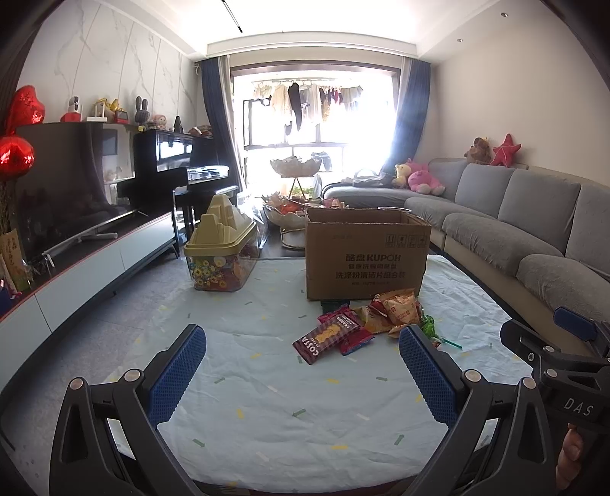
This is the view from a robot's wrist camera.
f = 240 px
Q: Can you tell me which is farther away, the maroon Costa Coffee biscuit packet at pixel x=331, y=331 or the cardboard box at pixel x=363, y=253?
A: That would be the cardboard box.
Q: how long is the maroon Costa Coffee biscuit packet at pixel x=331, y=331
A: 8.8 cm.
